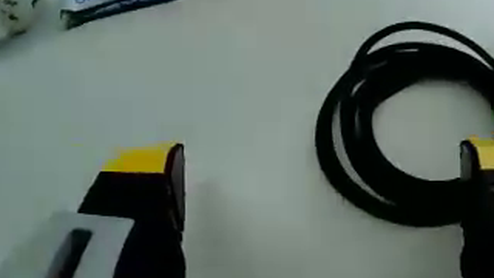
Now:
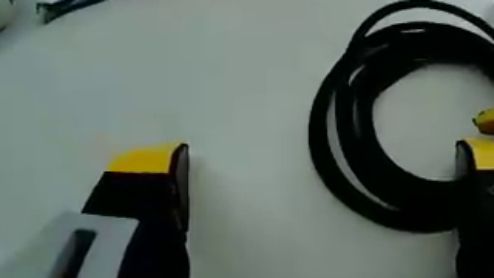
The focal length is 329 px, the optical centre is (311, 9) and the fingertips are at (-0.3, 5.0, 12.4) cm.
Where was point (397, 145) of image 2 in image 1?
[396, 150]
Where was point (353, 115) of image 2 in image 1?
[355, 122]
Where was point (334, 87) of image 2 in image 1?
[339, 97]
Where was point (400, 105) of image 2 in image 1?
[398, 115]
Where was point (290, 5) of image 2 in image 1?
[301, 25]
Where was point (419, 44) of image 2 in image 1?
[414, 61]
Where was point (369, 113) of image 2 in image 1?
[369, 121]
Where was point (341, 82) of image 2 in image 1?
[345, 93]
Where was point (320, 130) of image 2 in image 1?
[326, 136]
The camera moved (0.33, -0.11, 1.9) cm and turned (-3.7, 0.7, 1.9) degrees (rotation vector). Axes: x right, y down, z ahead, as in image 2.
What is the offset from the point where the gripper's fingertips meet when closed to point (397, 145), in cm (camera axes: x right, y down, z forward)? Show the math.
Same point in image 1: (396, 150)
Lens distortion: too large to triangulate
Depth by eye ≈ 13.0 cm
Right of the camera ≈ 3.7 cm
Down from the camera ≈ 5.9 cm
From the fingertips = (right, down, depth) − fingertips = (3.7, 5.9, 13.0) − (-0.3, 5.0, 12.4) = (4.0, 0.9, 0.6) cm
Is that point where the fingertips would close? maybe
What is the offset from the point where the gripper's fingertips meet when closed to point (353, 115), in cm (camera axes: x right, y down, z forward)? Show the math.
Same point in image 1: (355, 122)
Lens distortion: too large to triangulate
Depth by eye ≈ 13.3 cm
Right of the camera ≈ 1.8 cm
Down from the camera ≈ 4.5 cm
From the fingertips = (right, down, depth) − fingertips = (1.8, 4.5, 13.3) − (-0.3, 5.0, 12.4) = (2.1, -0.5, 0.9) cm
Is that point where the fingertips would close? maybe
